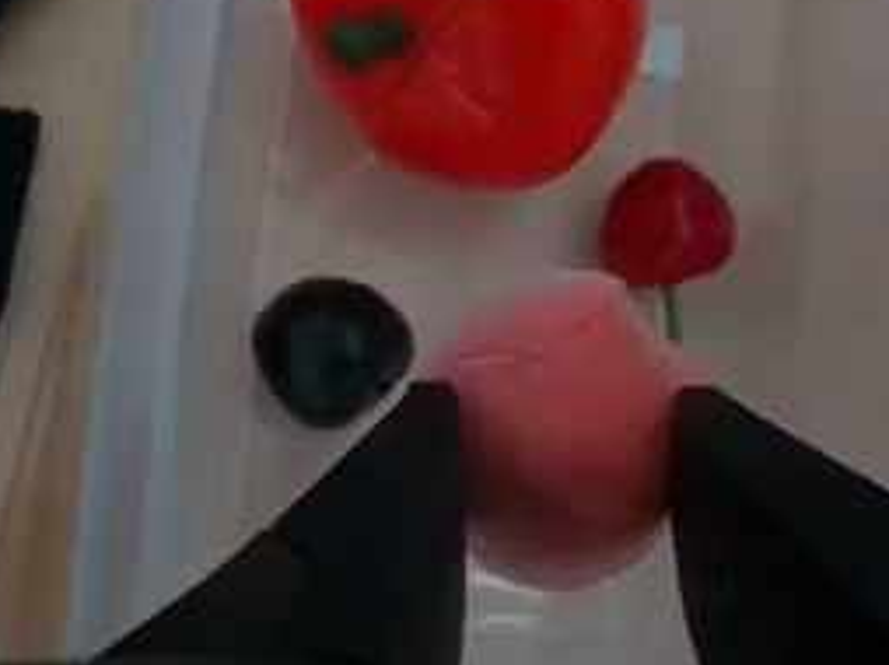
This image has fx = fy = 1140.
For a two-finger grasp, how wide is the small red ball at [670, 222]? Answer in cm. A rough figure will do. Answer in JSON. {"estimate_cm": 2}
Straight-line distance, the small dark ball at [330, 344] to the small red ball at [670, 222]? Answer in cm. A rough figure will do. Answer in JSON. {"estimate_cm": 6}
